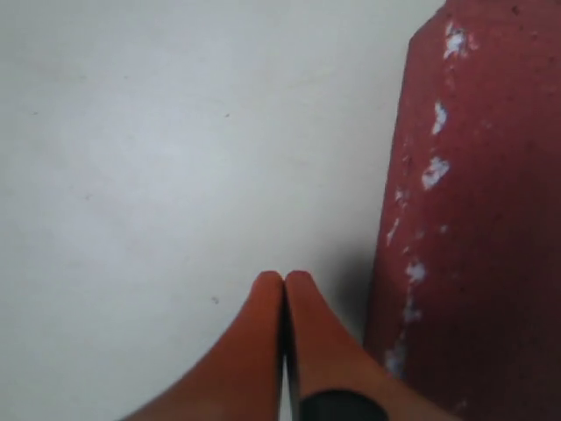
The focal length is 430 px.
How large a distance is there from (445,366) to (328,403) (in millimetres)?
62

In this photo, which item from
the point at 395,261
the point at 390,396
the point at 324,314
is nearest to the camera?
the point at 390,396

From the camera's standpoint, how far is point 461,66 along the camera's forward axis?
11.0 cm

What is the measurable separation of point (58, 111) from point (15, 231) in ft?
0.165

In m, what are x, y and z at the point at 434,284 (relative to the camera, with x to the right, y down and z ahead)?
(0.039, 0.024, 0.110)

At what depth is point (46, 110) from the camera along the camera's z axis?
17.0 centimetres

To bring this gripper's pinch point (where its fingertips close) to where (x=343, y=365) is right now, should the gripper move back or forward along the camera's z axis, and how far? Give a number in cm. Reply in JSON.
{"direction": "back", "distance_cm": 4.6}

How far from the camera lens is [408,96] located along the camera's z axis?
0.147 metres

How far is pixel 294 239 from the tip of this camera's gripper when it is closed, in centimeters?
5.0

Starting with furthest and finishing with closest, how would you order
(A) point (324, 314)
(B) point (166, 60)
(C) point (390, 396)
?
(B) point (166, 60) > (A) point (324, 314) > (C) point (390, 396)

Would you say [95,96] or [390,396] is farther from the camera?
[95,96]

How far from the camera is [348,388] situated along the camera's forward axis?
66mm

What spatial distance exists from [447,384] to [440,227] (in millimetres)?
40

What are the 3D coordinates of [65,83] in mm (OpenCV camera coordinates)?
(-83, -42, 170)

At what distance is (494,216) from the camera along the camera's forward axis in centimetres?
10.9

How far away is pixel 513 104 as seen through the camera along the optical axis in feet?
0.358

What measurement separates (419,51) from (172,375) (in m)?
0.151

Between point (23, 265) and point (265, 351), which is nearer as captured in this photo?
point (265, 351)

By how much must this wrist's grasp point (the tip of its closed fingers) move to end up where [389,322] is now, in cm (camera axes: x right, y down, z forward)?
(3.0, 0.5, 0.4)

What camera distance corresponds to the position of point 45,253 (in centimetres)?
17.2

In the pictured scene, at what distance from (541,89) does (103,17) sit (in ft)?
0.496

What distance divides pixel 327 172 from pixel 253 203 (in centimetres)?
3.1

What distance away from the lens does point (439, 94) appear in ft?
0.371

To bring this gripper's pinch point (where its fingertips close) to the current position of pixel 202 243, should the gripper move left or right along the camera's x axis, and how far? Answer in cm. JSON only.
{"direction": "left", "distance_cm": 3.2}

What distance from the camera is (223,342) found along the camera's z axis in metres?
0.080

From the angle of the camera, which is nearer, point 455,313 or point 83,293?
point 455,313

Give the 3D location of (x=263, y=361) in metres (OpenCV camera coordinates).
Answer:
(-0.003, 0.029, 0.074)
